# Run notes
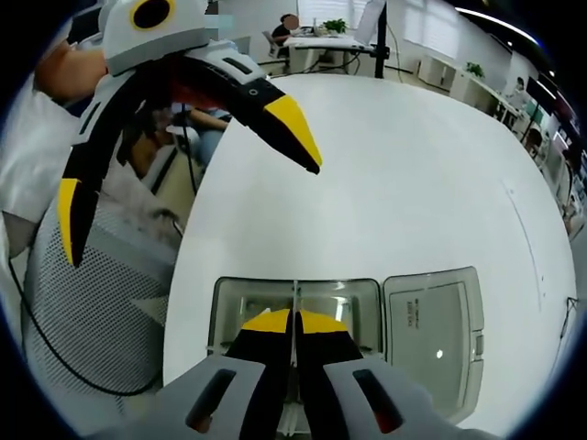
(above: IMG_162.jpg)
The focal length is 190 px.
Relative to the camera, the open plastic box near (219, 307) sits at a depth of 12.2 cm.
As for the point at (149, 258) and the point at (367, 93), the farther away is the point at (367, 93).
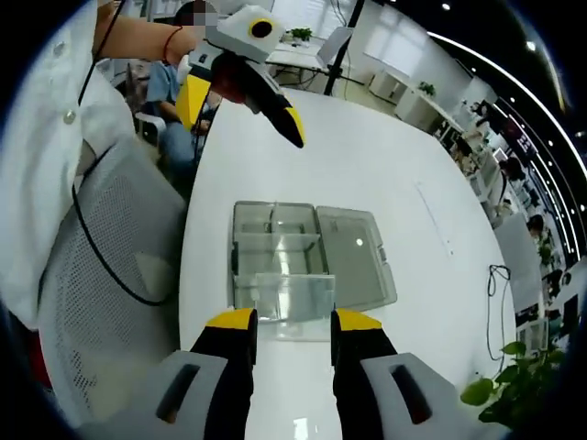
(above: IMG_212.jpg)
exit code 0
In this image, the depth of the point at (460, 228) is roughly 45.7 cm.
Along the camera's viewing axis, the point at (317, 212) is 29.4 cm out.
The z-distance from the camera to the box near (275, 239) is 27.5 cm.
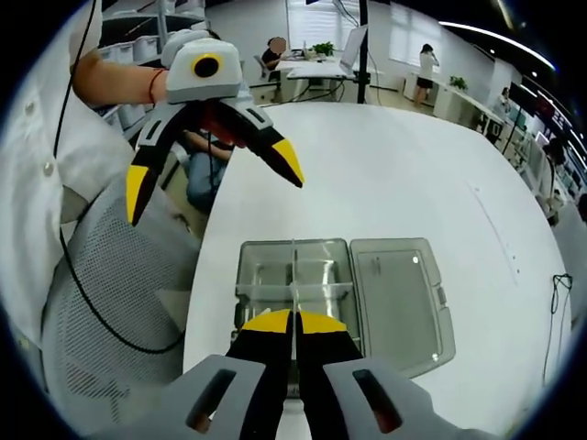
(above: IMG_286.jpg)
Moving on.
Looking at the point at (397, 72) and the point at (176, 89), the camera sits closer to the point at (176, 89).
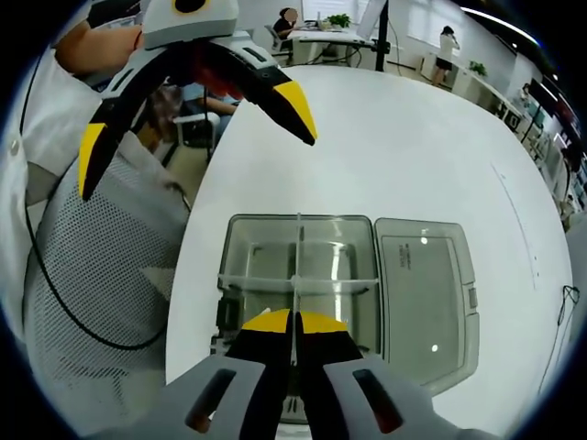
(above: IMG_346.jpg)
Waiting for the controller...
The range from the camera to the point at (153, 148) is 140.5 cm.
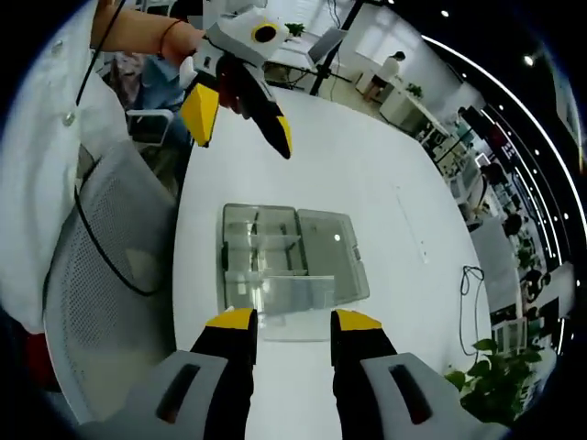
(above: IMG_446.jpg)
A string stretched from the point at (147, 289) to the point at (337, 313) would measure 24.1 cm.
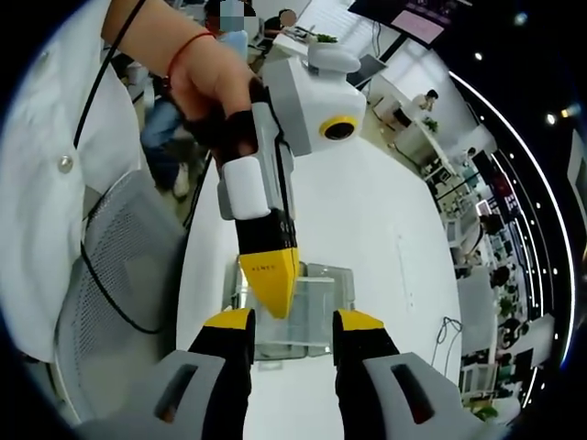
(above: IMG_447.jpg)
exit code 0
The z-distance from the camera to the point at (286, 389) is 24.3 cm.
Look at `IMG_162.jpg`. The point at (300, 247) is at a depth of 18.6 cm.
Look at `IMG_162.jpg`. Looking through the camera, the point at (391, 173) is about 22.9 cm away.
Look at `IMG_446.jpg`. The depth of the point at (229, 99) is 19.7 cm.
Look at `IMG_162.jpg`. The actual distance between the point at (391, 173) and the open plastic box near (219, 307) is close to 24.6 cm.
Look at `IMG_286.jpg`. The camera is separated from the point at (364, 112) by 55.4 cm.
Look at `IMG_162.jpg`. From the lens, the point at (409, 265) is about 16.6 cm away.
